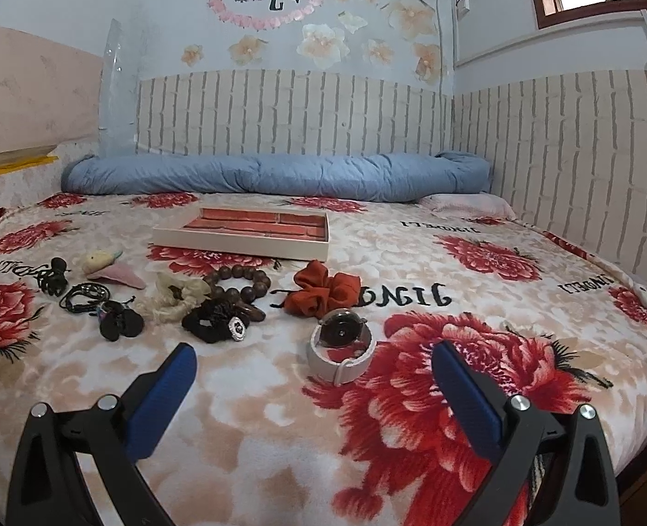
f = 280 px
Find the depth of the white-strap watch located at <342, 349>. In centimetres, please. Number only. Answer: 25.8
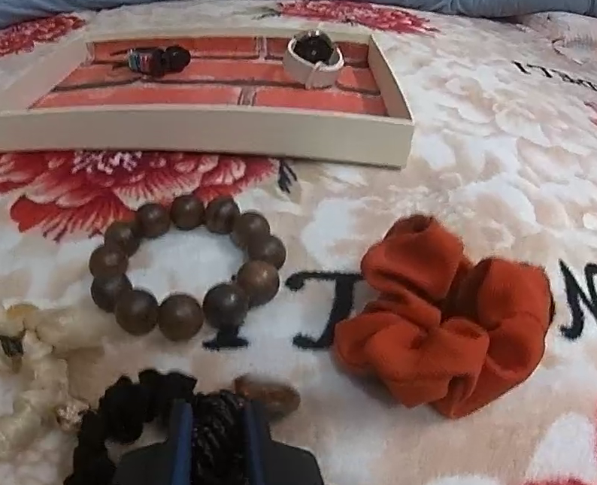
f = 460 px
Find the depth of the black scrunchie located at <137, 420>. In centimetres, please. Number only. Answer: 12.3
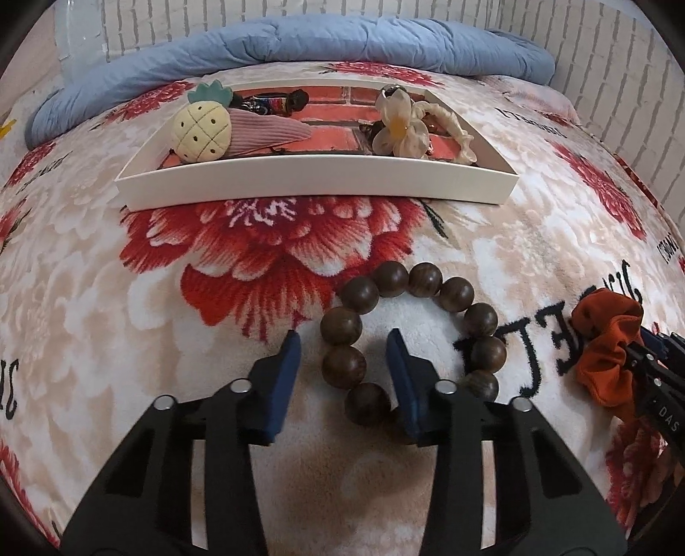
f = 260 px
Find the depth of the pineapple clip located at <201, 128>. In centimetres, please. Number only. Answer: 16.8
